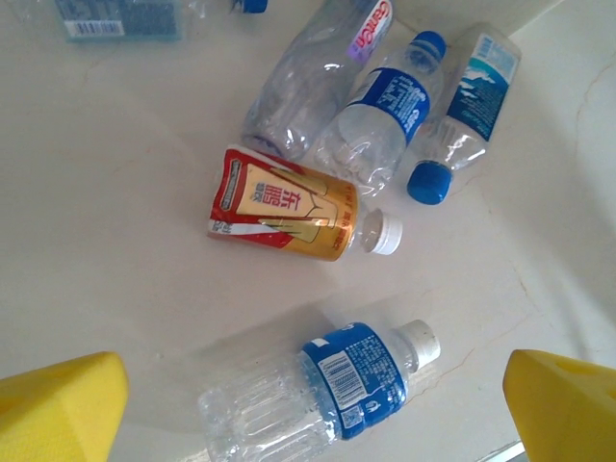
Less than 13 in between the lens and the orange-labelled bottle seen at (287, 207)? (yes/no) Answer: yes
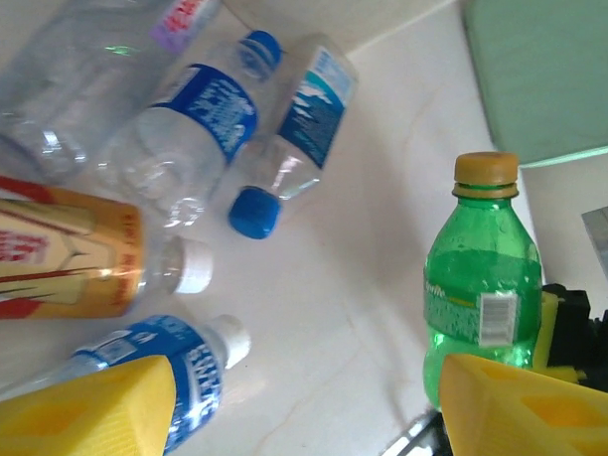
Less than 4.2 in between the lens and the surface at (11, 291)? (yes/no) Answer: no
